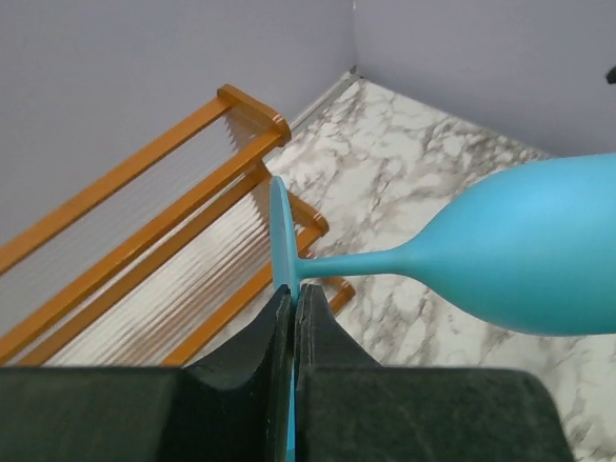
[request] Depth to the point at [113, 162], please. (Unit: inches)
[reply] It's about 23.6 inches away.
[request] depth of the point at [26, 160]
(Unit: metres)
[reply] Close to 0.509 metres.
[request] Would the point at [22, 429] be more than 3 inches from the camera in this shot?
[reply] no
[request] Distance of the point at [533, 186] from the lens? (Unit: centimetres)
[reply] Roughly 15.4 centimetres from the viewpoint.
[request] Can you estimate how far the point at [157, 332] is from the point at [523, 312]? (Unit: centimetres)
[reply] It comes to 58.7 centimetres.
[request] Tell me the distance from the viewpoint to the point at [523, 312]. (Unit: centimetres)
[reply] That's 15.2 centimetres.
